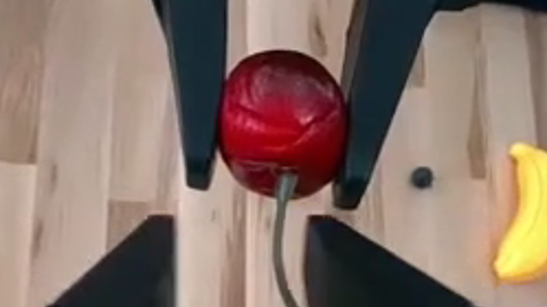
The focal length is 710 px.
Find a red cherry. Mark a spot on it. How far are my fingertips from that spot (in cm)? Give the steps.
Where the fingertips would meet: at (252, 253), depth ≈ 11.0 cm
Red cherry: at (282, 97), depth ≈ 10.9 cm
Forward = object depth - fingertip depth = 10.9 - 11.0 = -0.1 cm
Right of the fingertips ≈ 0.5 cm
Down from the fingertips ≈ -2.4 cm
Total distance = √(forward² + right² + down²) = √((-0.1)² + 0.5² + (-2.4)²) = 2.5 cm
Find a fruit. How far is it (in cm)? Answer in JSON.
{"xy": [537, 242], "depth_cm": 46.5}
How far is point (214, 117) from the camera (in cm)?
11.3
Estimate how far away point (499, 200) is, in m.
0.498
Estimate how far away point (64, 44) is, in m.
0.453
